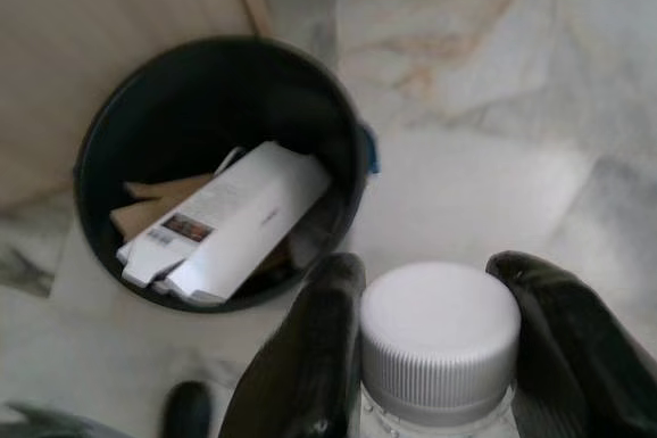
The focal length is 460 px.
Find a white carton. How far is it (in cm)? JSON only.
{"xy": [208, 245], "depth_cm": 50.1}
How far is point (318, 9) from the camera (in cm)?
83.2
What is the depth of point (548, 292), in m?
0.075
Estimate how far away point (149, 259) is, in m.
0.464
